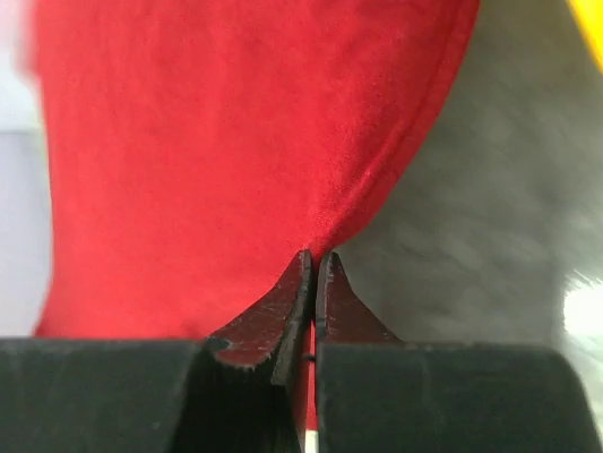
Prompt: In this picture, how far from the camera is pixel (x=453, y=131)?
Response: 244 mm

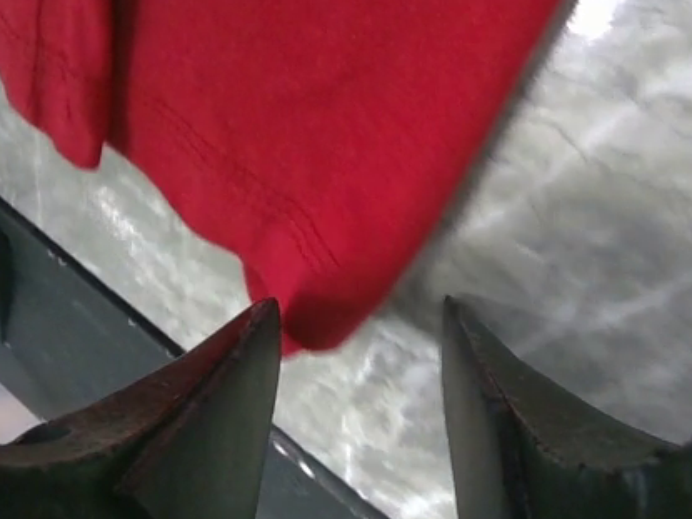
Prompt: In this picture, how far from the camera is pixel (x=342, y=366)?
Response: 184 mm

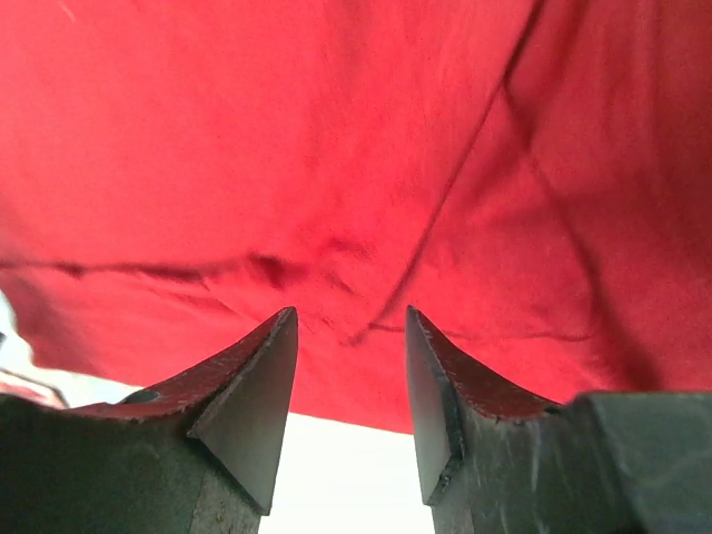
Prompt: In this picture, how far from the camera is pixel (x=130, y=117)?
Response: 263 mm

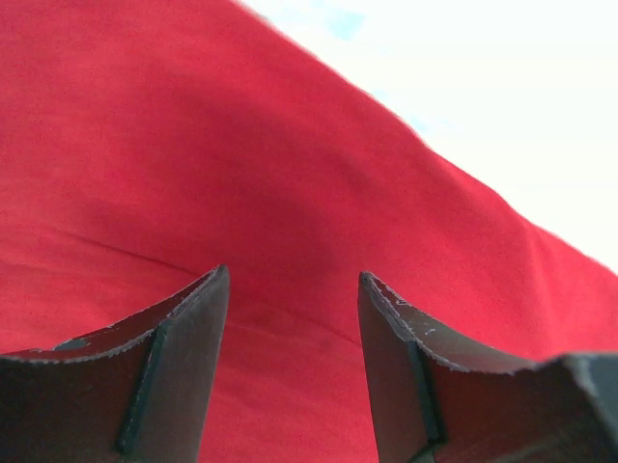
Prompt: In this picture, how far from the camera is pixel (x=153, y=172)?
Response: 163 mm

